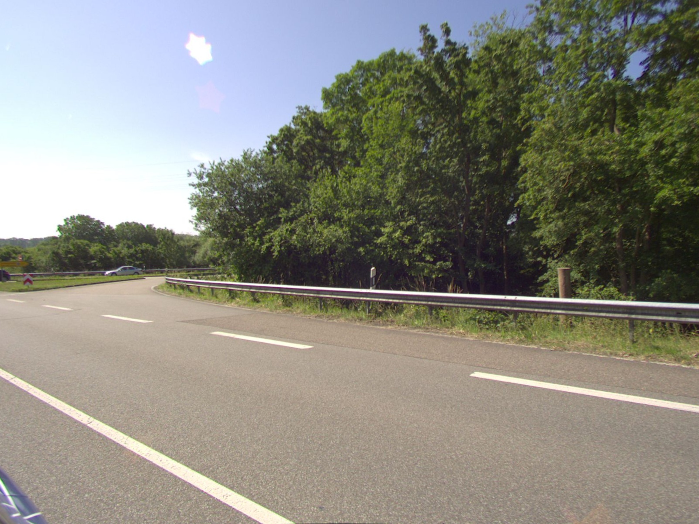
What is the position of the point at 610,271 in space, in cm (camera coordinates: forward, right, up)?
(2052, 1215, -42)

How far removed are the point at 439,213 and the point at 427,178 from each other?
6.56ft

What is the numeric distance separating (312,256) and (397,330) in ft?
51.7

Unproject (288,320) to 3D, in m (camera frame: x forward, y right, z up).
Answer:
(11.53, -1.63, -1.51)

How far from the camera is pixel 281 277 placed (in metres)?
27.1

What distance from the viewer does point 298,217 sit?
88.2 ft

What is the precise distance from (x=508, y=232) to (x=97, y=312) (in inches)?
841

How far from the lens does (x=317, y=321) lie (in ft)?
36.9

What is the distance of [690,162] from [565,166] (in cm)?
364

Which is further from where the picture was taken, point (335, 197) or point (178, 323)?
point (335, 197)

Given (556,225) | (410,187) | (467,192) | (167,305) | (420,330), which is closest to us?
(420,330)

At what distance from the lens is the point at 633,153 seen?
50.3 feet

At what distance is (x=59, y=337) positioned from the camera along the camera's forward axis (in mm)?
9165

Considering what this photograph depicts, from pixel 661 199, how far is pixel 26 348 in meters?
17.2

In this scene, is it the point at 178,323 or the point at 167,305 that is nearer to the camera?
the point at 178,323

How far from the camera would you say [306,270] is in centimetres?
2679

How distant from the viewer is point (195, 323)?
433 inches

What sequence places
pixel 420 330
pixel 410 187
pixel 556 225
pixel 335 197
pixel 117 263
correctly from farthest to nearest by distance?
1. pixel 117 263
2. pixel 335 197
3. pixel 410 187
4. pixel 556 225
5. pixel 420 330

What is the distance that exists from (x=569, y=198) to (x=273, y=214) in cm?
1667

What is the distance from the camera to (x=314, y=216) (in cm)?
2448

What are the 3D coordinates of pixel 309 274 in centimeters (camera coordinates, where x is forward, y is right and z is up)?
(2658, -249, -75)

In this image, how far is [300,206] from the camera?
85.1 ft

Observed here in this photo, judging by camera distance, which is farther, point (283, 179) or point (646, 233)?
point (283, 179)
